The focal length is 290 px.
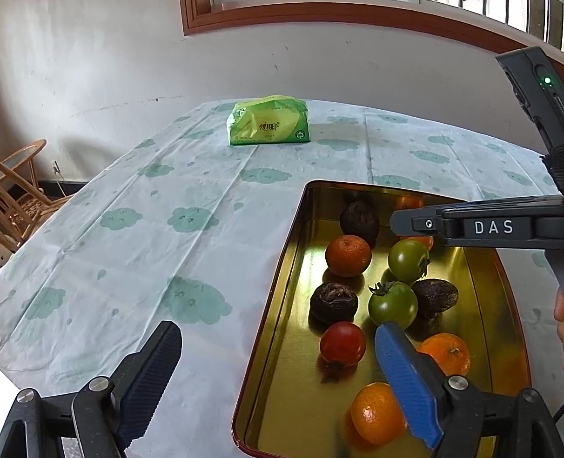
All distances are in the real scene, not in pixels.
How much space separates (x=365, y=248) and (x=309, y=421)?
141mm

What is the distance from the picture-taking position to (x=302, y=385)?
0.560 ft

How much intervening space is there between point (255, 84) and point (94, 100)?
868 millimetres

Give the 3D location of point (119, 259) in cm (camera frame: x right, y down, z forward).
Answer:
(-17.3, 3.0, 27.1)

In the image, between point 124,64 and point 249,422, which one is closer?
point 249,422

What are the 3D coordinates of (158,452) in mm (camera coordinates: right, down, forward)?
(-81, 144, 132)

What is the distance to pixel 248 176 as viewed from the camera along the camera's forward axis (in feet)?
1.26

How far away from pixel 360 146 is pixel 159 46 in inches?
36.27

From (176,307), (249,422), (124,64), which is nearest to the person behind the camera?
(249,422)

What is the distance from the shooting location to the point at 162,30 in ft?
2.68

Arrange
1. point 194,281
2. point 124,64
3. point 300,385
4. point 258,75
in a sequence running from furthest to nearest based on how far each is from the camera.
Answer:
point 124,64 > point 258,75 > point 194,281 > point 300,385

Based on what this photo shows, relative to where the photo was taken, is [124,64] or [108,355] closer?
[108,355]

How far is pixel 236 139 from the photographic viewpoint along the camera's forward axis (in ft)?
1.50

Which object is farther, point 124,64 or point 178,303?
point 124,64

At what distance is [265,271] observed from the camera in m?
0.25

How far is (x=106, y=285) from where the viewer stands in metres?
0.24

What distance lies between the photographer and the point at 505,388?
0.423ft

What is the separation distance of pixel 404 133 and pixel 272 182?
1.022ft

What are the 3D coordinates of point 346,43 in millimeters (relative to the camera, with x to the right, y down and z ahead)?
(195, -565, 718)

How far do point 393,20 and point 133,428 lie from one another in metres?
0.95

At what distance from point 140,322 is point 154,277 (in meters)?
0.05

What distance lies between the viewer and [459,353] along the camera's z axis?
146mm

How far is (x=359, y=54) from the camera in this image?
73.0 centimetres
